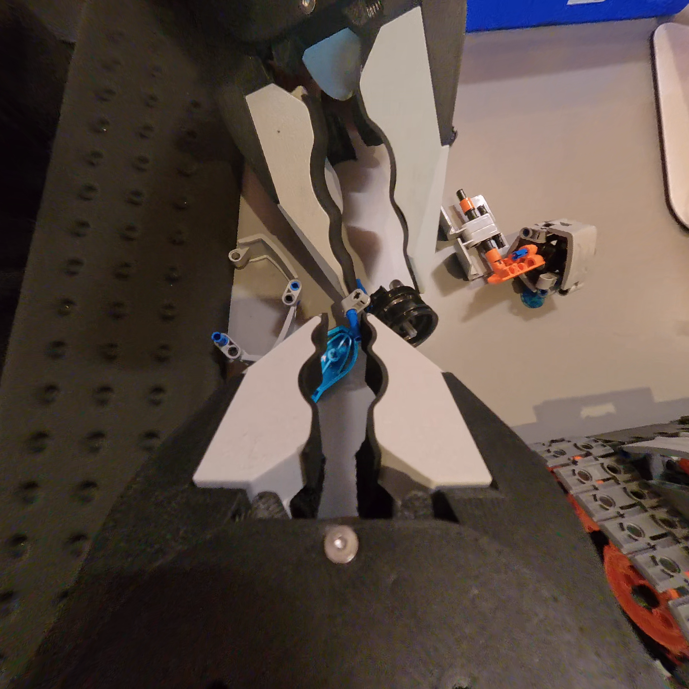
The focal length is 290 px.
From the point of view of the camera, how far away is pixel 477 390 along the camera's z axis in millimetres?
185

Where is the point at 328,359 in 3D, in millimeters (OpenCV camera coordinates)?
(-9, 8, 165)

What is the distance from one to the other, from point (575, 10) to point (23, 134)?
0.424 meters

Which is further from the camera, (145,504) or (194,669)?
(145,504)

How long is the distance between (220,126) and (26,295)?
141 millimetres

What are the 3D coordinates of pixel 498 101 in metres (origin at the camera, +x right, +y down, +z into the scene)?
(0.125, -0.197, 0.235)

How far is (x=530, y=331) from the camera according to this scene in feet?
0.650

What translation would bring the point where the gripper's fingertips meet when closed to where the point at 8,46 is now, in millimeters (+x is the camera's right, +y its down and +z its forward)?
(-186, -149, 7)

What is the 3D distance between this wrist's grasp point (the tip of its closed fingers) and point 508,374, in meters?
0.119

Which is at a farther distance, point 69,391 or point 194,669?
point 69,391

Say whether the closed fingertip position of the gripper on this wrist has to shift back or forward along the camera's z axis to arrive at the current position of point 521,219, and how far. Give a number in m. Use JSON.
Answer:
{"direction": "forward", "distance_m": 0.063}

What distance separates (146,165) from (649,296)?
35.1cm

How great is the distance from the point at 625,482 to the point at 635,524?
2.2cm

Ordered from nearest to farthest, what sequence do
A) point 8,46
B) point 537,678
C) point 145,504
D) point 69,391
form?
point 537,678
point 145,504
point 69,391
point 8,46

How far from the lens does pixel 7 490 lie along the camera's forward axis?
127 mm

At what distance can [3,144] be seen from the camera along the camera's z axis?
0.498ft

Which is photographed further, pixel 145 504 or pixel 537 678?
pixel 145 504

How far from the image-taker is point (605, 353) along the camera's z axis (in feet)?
0.663

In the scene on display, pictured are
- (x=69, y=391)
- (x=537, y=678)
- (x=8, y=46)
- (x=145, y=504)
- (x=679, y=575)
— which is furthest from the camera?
(x=8, y=46)

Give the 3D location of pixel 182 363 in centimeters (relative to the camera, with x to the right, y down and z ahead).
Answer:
(-8.3, 1.0, 14.8)

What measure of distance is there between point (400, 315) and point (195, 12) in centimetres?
14.2

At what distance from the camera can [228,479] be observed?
0.063 meters

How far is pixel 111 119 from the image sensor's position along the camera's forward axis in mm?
166

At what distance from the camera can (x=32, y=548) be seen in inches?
4.89

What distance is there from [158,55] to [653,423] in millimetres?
399

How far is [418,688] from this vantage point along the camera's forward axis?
1.43 inches

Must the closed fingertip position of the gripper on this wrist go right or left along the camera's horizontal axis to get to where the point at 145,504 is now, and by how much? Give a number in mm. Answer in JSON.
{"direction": "left", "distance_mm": 41}
